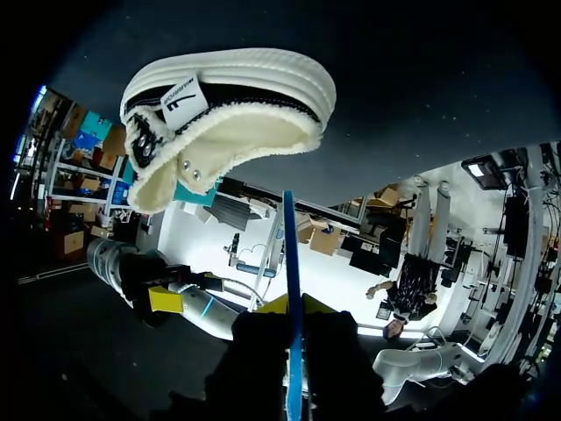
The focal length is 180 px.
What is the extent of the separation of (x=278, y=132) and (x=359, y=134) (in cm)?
8.1

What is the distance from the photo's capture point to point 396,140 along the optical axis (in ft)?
0.458

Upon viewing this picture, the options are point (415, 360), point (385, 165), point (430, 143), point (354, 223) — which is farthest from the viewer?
point (354, 223)

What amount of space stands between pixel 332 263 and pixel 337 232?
1.540m

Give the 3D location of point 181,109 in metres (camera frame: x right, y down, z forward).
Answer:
(-0.073, -0.076, 0.087)

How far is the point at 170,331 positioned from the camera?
7.692ft

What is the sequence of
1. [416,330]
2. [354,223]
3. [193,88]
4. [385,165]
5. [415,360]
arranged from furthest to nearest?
[416,330]
[354,223]
[415,360]
[385,165]
[193,88]

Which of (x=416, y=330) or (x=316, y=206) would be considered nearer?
(x=316, y=206)

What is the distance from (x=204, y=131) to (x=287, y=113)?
0.173 ft

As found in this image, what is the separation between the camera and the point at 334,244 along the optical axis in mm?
1790

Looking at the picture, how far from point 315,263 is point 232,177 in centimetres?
265.5

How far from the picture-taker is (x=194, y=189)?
0.554ft

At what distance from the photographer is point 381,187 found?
0.904ft

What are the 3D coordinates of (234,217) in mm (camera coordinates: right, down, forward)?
(-1040, -108, 3164)

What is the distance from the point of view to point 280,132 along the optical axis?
0.138m

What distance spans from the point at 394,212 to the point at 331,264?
1.452 meters

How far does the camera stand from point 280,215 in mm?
1442

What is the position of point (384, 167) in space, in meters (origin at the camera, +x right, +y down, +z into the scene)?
(0.115, -0.071, 0.205)

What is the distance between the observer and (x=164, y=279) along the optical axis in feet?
0.731

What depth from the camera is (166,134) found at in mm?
92

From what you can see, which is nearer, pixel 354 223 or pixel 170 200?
pixel 170 200

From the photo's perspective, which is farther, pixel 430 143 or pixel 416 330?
pixel 416 330

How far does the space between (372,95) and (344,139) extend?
0.261ft
